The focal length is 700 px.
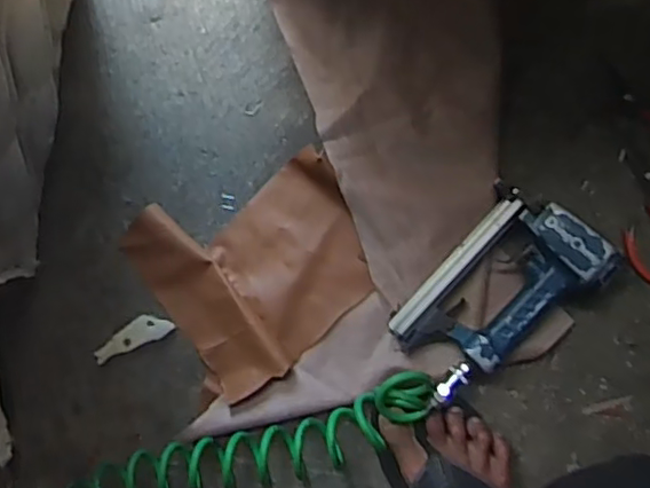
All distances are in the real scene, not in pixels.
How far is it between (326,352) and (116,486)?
0.833 ft

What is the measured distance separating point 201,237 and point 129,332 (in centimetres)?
12.4

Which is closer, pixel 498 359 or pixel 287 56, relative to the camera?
pixel 498 359

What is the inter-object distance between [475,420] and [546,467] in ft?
0.283

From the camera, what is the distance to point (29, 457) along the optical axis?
0.739 meters

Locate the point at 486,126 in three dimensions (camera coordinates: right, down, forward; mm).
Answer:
(157, -114, 678)

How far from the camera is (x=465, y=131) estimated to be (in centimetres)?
68.0

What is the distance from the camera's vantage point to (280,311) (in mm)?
711

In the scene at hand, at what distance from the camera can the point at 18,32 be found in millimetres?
612

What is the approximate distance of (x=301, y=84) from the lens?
2.360 feet

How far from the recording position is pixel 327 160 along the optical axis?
685mm

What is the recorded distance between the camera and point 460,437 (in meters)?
0.665

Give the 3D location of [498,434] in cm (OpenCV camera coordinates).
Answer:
(16.8, 18.4, 67.7)

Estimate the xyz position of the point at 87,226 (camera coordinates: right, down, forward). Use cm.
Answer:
(-25.0, -1.9, 73.5)

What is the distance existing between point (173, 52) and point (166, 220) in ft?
0.587

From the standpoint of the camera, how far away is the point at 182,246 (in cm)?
71.5

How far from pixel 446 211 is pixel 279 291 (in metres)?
0.186

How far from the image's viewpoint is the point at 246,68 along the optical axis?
2.387ft

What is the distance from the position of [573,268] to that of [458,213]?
0.120 meters

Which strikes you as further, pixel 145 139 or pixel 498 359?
pixel 145 139
